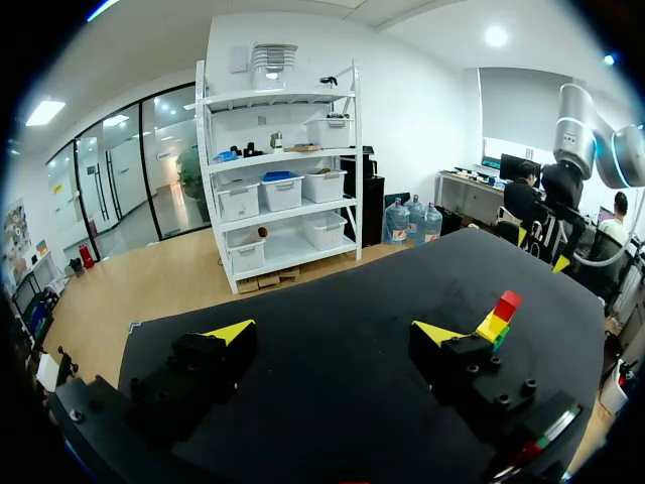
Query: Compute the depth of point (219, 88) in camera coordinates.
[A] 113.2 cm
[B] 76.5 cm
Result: A
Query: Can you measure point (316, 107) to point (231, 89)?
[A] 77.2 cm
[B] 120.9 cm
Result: A
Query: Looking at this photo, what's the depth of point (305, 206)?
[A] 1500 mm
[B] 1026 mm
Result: A
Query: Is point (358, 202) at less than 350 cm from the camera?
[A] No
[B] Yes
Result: B
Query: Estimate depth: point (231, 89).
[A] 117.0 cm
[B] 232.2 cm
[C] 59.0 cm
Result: A
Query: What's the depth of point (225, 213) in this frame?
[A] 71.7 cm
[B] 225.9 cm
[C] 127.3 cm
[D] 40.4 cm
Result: C
